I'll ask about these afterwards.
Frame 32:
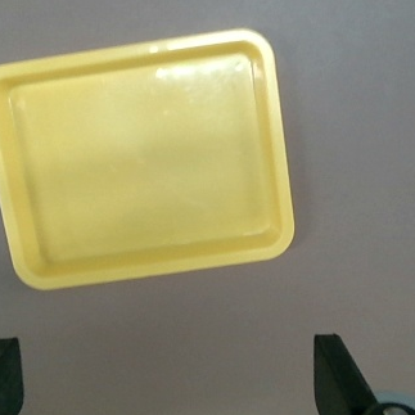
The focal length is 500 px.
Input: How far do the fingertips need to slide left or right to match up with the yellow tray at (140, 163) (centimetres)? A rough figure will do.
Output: left 6
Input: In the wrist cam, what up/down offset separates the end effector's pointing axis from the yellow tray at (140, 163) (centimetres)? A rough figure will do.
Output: up 1
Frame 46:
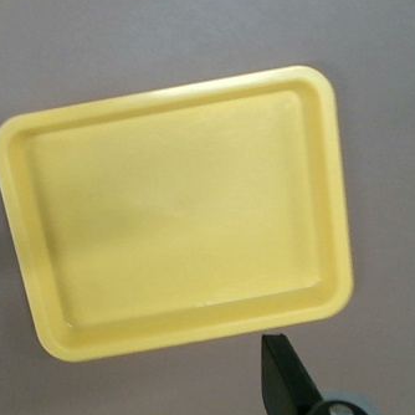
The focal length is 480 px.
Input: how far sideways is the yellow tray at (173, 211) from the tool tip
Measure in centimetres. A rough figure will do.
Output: right 4
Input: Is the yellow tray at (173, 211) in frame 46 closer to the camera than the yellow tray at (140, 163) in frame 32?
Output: yes
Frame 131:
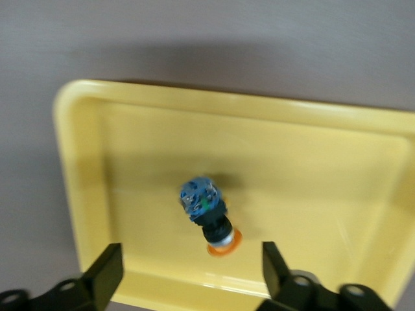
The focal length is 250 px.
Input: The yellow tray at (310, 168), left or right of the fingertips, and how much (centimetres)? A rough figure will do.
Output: right 11
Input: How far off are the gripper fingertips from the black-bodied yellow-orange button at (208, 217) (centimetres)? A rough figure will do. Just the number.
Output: 6
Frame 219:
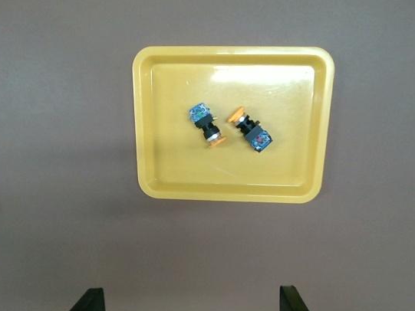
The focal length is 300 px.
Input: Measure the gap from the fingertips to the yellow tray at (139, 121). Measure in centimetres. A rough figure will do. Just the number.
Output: 41
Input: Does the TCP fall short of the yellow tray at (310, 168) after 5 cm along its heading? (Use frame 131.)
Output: yes
